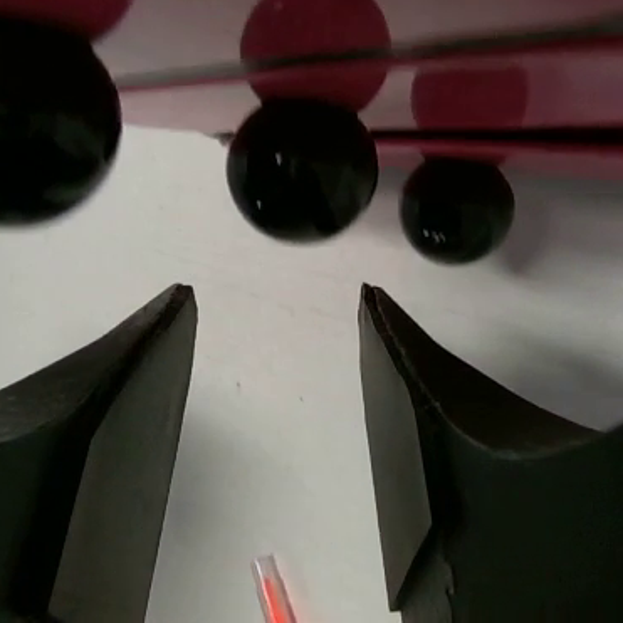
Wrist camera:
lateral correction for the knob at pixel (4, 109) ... Left
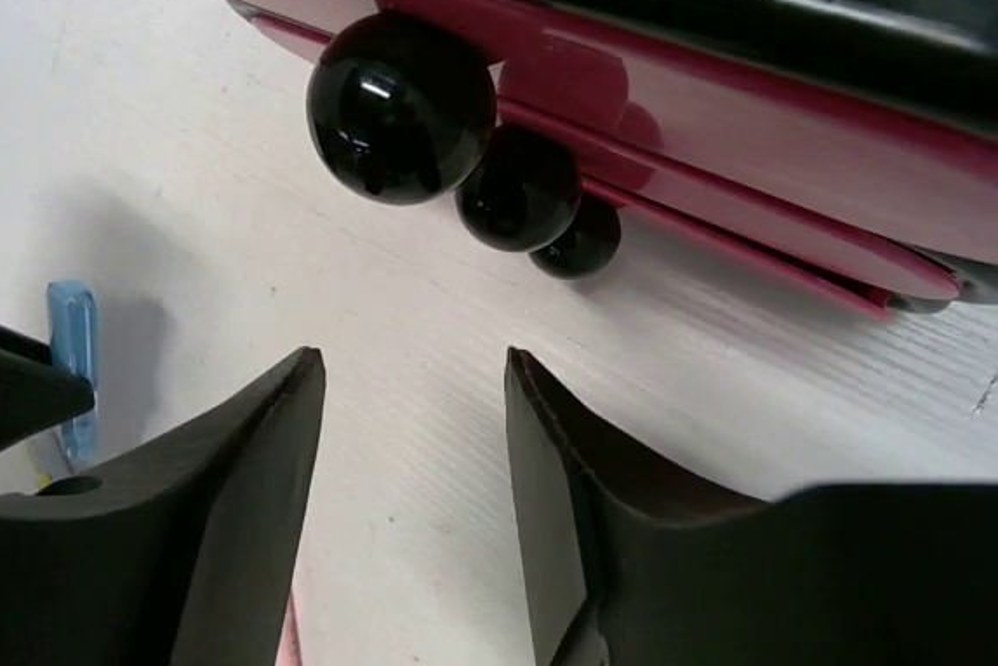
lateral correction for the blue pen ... Left
